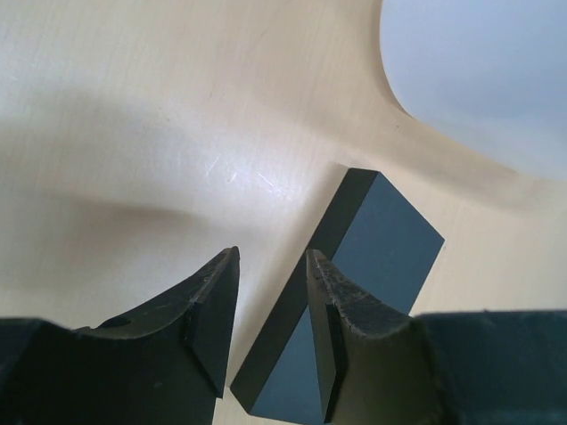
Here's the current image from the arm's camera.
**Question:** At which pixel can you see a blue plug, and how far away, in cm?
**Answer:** blue plug not visible

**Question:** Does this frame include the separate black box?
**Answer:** yes

